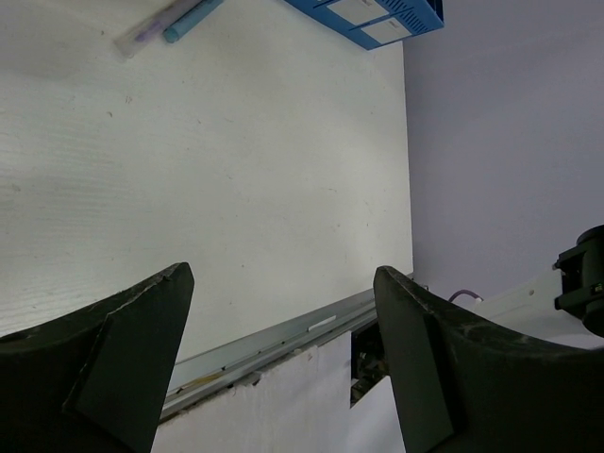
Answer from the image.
Question: Does pixel (133, 208) appear closer to the camera than pixel (486, 423) in this picture? True or false?
Answer: false

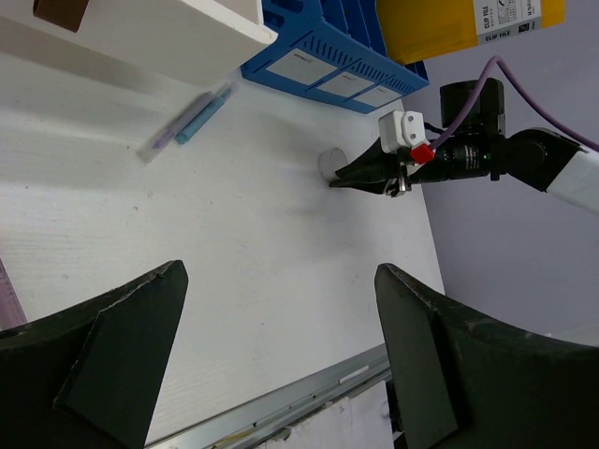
Question: Does pixel (81, 383) appear closer to the camera than pixel (325, 210) in this picture? True or false?
Answer: true

